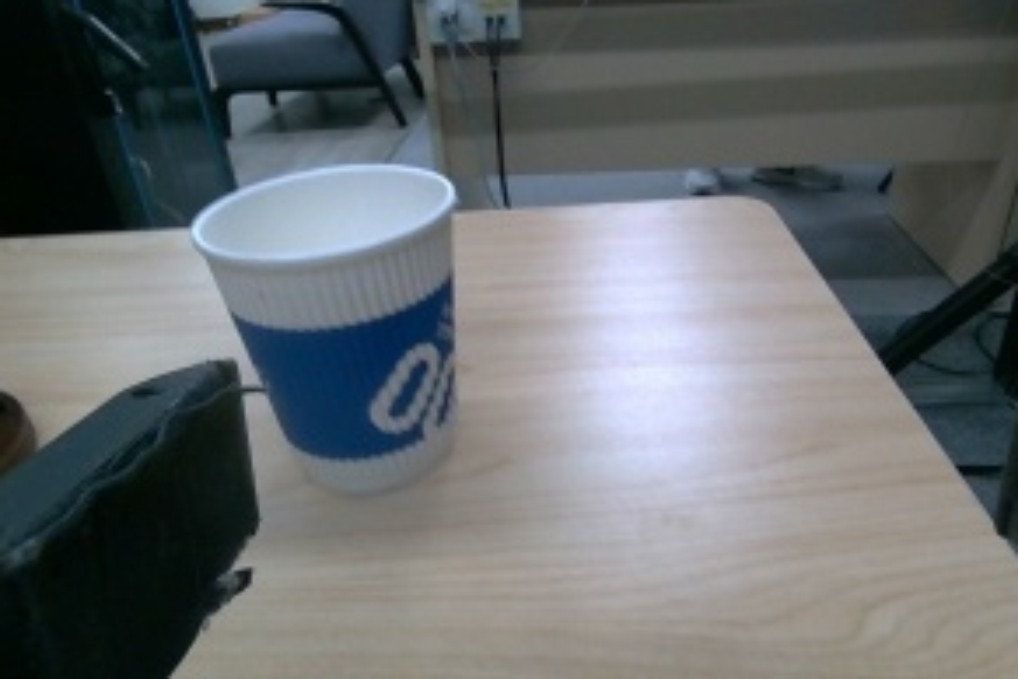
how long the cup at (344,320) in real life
Approx. 10.8 centimeters.
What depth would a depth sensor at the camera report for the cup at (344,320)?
Approx. 21.5 centimeters.
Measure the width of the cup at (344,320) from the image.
Approx. 6.3 centimeters.
